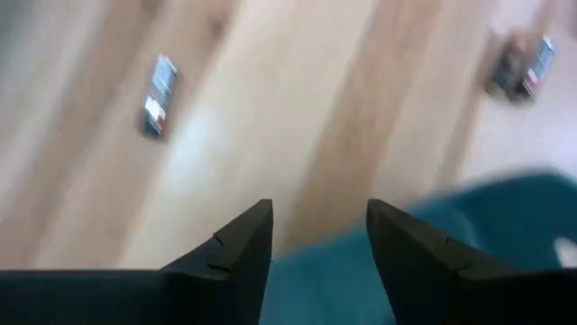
the black-and-copper battery near <163, 82> along-axis offset from fingertips - 10.2 cm
end effector lateral offset to the black-and-copper battery near <163, 82> - 9.5 cm to the left
the black-and-copper battery near <163, 82> vertical offset from gripper line, tool frame - 4.1 cm up
